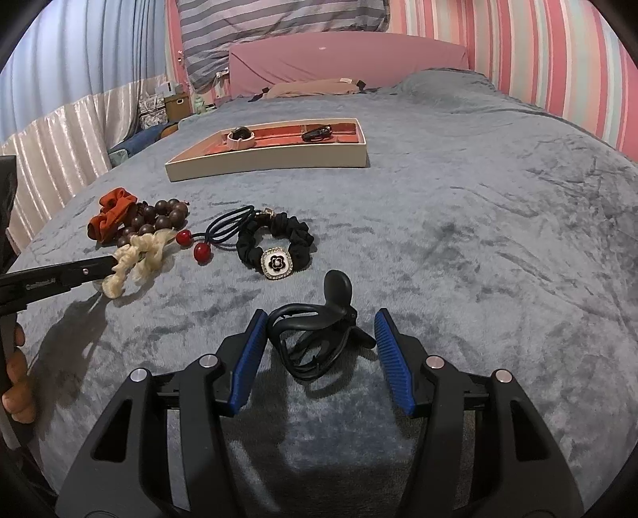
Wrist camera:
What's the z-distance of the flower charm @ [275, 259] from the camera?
18.1 centimeters or so.

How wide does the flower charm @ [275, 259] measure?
The flower charm @ [275, 259]: about 2.3 centimeters.

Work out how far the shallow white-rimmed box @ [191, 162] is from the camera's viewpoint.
About 34.0 centimeters.

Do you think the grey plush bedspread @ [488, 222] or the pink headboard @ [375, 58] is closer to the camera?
Closer: the grey plush bedspread

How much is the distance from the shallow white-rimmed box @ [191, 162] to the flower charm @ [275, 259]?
It comes to 27.9 centimeters.

